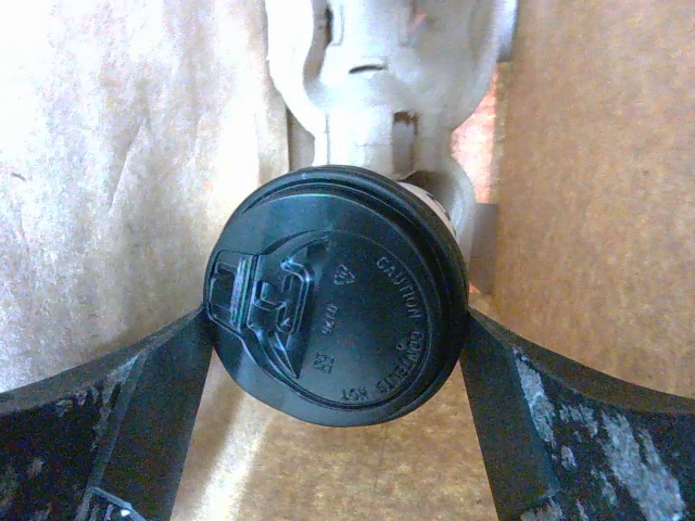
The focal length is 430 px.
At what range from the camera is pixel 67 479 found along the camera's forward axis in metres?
0.073

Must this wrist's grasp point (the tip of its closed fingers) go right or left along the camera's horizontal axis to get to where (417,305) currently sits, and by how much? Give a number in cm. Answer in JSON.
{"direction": "right", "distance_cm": 2.5}

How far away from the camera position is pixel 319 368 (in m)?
0.133

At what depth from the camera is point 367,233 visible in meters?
0.120

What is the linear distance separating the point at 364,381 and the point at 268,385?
33mm

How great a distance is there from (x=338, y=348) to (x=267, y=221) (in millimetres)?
44

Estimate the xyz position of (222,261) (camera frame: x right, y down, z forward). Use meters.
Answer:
(-0.041, -0.001, 0.136)

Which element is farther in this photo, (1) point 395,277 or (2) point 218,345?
(2) point 218,345

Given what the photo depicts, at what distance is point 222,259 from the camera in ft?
0.446

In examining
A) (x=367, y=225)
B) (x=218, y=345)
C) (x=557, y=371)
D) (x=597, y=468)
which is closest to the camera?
(x=597, y=468)

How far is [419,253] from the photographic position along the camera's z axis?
118 millimetres

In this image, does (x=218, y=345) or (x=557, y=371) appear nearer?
(x=557, y=371)

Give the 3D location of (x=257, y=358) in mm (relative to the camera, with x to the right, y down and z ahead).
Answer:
(-30, 31, 138)

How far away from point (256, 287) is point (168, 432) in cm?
4.7

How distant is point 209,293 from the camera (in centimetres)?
13.9

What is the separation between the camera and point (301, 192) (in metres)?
0.125

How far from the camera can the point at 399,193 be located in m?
0.122

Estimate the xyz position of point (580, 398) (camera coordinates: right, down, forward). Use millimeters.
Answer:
(38, 23, 70)

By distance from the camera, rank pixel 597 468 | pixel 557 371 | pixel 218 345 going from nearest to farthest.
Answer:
pixel 597 468 < pixel 557 371 < pixel 218 345

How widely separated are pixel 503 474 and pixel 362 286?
0.061 m

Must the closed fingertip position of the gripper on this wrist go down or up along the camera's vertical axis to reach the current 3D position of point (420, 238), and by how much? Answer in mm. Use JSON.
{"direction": "up", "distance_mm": 27}

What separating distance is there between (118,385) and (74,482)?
0.063ft

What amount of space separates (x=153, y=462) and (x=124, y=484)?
0.013 m

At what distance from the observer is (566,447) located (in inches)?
2.92

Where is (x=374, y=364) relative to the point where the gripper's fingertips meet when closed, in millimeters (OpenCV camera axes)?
(13, 11, -21)

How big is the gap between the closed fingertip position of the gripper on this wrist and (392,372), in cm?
3.2
